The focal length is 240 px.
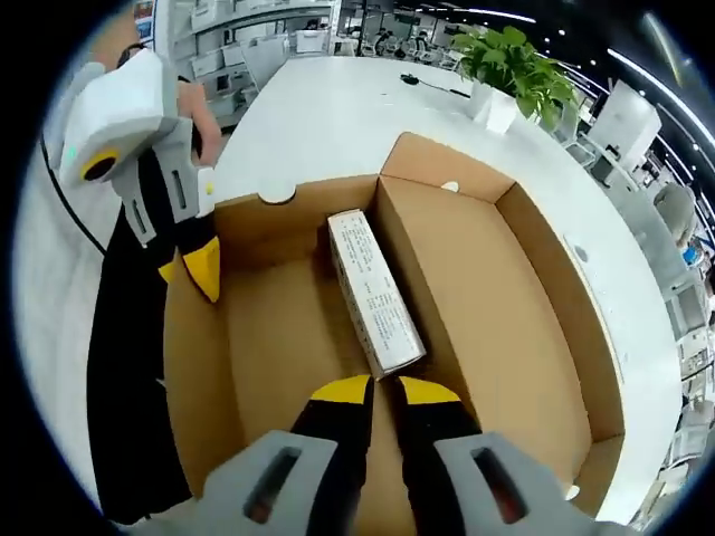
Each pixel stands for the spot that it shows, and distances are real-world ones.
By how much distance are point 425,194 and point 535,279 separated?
13.3 centimetres

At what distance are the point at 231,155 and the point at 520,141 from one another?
0.76m

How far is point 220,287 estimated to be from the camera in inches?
7.29

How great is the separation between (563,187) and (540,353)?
0.56m

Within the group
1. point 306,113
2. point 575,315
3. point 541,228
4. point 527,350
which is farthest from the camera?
point 306,113

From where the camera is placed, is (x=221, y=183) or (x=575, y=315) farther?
(x=221, y=183)

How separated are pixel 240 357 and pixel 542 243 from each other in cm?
29.9

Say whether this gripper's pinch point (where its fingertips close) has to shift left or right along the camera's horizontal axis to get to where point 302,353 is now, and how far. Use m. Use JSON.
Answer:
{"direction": "left", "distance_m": 0.072}

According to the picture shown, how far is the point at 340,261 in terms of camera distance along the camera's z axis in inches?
6.58

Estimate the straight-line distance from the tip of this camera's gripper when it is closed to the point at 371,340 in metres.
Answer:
0.02

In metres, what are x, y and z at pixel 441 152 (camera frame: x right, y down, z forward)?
(0.053, -0.097, 0.166)

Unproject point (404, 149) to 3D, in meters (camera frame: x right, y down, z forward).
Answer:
(0.021, -0.092, 0.155)

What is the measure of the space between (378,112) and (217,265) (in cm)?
48.8

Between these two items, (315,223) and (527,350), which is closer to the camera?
(527,350)

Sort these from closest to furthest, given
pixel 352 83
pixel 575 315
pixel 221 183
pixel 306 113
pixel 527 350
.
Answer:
pixel 527 350 < pixel 575 315 < pixel 221 183 < pixel 306 113 < pixel 352 83

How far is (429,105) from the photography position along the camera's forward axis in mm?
541

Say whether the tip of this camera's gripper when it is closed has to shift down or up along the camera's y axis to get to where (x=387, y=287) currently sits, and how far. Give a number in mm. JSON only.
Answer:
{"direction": "up", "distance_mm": 47}

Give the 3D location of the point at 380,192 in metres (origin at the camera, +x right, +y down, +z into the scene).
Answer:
(0.003, -0.060, 0.167)

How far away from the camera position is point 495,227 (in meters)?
0.20

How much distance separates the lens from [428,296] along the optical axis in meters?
0.12

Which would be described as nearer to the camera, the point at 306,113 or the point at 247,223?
the point at 247,223

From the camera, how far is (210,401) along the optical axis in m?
0.11

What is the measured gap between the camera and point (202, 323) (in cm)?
13.8

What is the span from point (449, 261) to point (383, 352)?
0.222 feet

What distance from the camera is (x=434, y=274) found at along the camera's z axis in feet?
0.43

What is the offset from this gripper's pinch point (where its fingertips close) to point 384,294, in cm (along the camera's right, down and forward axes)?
(-0.6, -4.3, 1.8)

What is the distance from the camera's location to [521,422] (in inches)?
3.87
